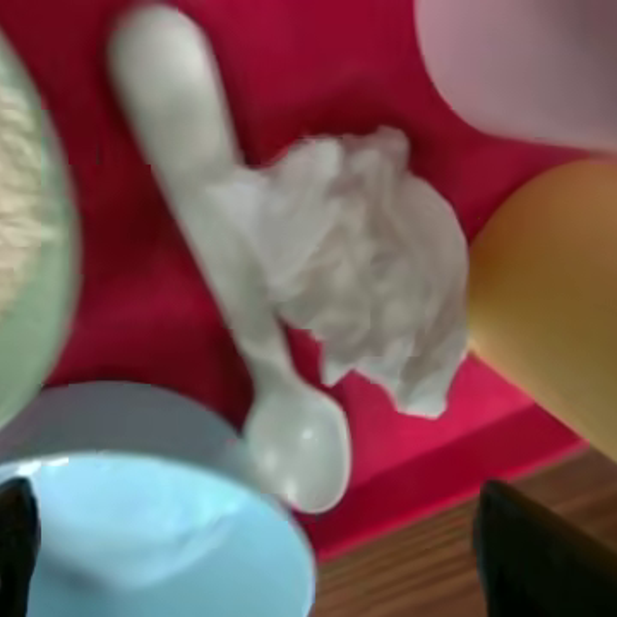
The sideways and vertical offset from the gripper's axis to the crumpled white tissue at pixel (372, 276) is 2.6cm to the right and 2.3cm up.
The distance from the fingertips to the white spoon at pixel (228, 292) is 6.9cm.
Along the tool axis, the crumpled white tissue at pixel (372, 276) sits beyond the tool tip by 4.7cm.
